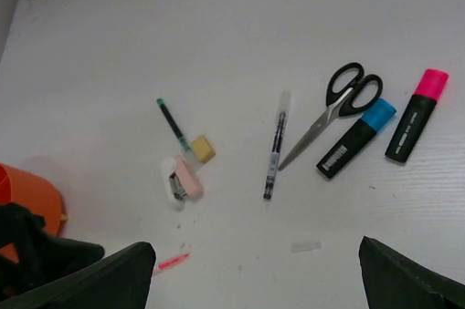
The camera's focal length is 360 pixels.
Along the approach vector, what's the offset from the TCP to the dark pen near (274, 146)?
~26 cm.
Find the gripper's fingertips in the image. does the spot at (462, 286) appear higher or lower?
Lower.
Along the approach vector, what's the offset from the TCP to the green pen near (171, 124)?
~34 cm.
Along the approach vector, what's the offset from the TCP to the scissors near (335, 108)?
~28 cm.
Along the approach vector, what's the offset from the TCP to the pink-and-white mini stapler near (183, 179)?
~24 cm.
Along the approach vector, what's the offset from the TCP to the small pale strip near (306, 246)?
~14 cm.
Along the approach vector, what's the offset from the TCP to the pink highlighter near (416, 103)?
~24 cm.
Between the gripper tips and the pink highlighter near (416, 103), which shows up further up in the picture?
The pink highlighter near (416, 103).
